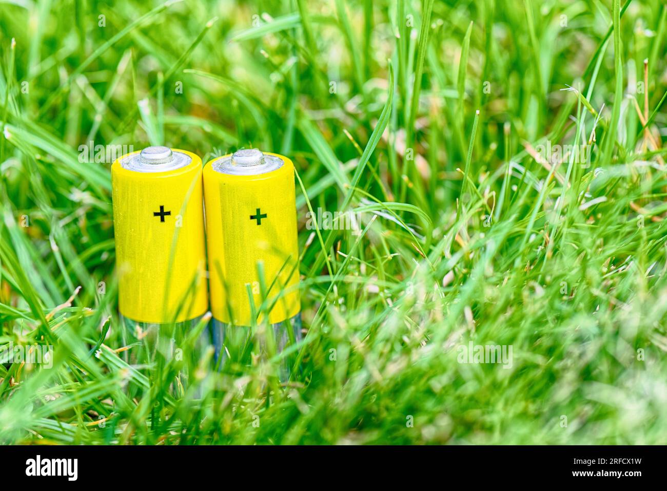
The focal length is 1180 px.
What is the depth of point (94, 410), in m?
0.187
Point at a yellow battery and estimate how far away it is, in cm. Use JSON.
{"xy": [159, 234], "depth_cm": 18.4}
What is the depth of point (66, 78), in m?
0.238
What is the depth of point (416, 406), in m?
0.175
